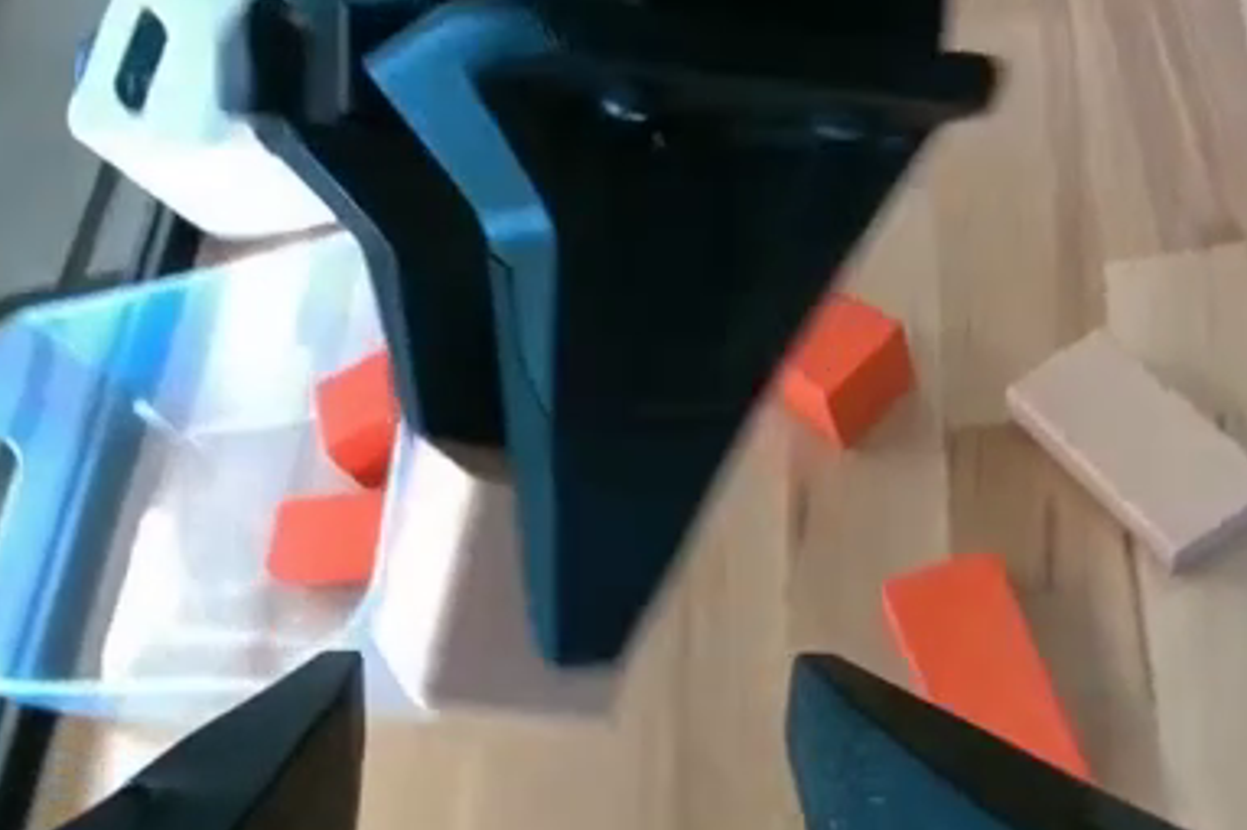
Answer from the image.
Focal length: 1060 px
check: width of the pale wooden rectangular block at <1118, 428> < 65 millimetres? yes
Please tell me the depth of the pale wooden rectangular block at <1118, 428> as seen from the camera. 264 millimetres
